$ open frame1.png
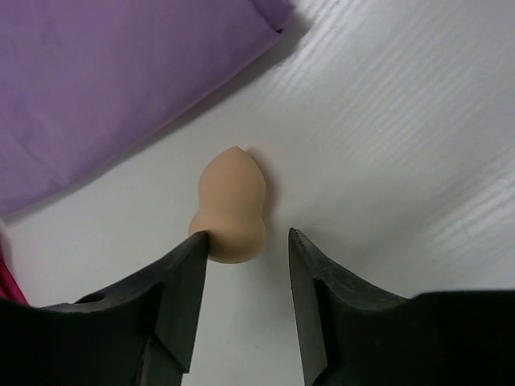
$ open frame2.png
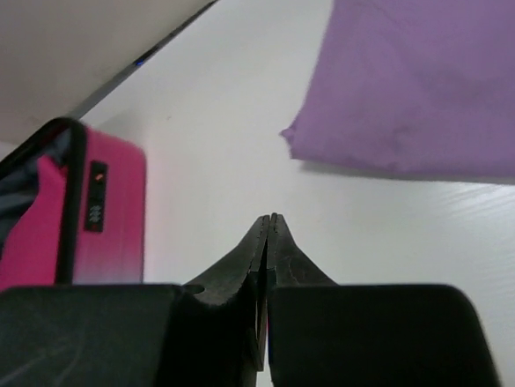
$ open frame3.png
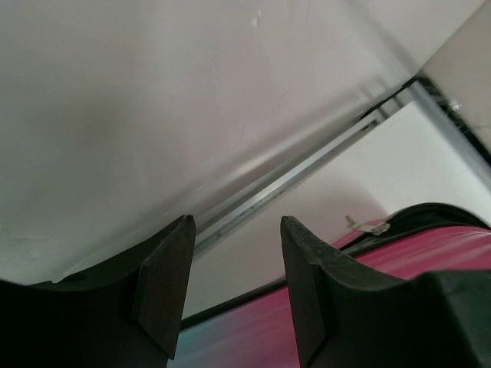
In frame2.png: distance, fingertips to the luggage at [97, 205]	387 millimeters
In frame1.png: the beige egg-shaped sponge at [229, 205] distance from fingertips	17 millimeters
